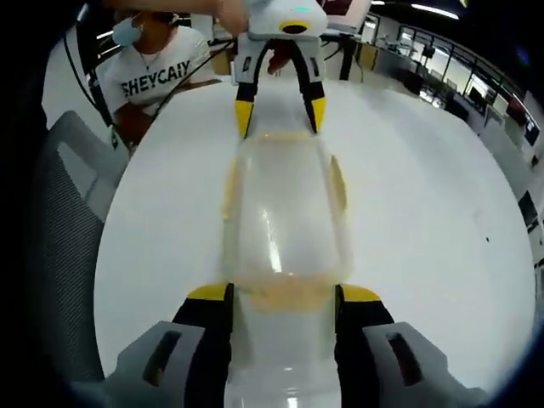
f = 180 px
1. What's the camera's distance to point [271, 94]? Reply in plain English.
The camera is 31.1 cm from point [271, 94].
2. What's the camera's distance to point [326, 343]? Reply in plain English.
The camera is 10.9 cm from point [326, 343].
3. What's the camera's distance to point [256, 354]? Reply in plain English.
The camera is 10.5 cm from point [256, 354].
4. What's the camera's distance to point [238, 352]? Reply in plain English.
The camera is 10.5 cm from point [238, 352].
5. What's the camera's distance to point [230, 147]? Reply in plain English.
The camera is 22.1 cm from point [230, 147].
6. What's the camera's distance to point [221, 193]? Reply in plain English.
The camera is 18.3 cm from point [221, 193].
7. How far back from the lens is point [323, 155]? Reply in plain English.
Point [323, 155] sits about 21.3 cm away.
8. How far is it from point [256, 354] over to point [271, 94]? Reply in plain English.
About 39.8 cm, straight-line.
